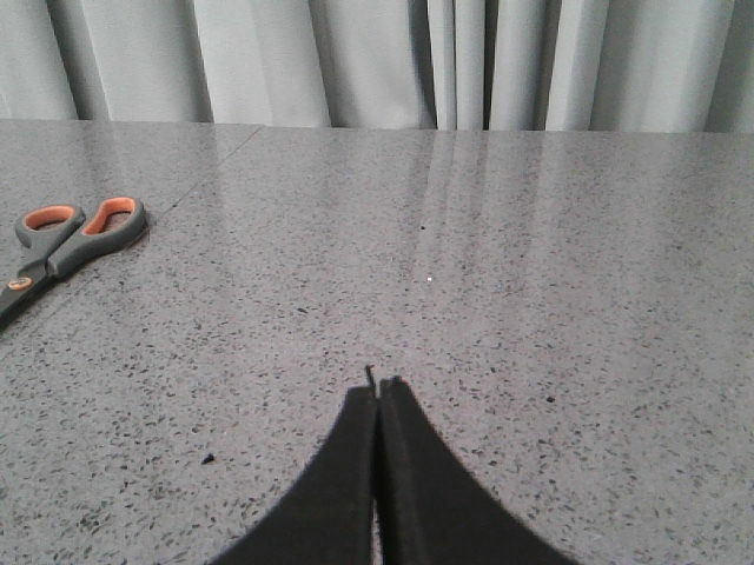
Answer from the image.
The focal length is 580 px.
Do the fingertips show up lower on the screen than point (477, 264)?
Yes.

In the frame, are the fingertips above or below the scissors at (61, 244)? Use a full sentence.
The fingertips appear below the scissors at (61, 244) in the frame.

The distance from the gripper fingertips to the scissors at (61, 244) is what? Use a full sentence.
The separation between the fingertips and the scissors at (61, 244) measures 30.1 cm.

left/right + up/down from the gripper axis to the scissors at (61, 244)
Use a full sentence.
In the gripper's frame, pointing the fingers straight at the scissors at (61, 244) calls for a shift of 18.7 cm to the left and 3.6 cm down.

